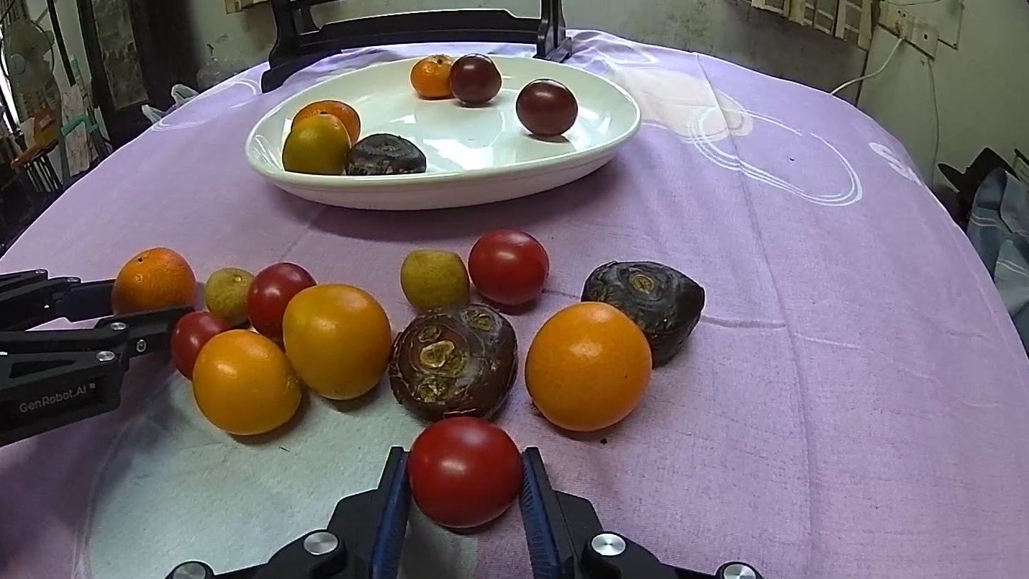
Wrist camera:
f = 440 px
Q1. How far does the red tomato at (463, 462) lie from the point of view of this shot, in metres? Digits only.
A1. 0.105

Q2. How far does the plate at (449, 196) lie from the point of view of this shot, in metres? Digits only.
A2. 0.185

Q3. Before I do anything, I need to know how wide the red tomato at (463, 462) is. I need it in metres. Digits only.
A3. 0.029

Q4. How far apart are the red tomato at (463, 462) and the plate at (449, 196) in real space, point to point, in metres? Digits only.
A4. 0.123

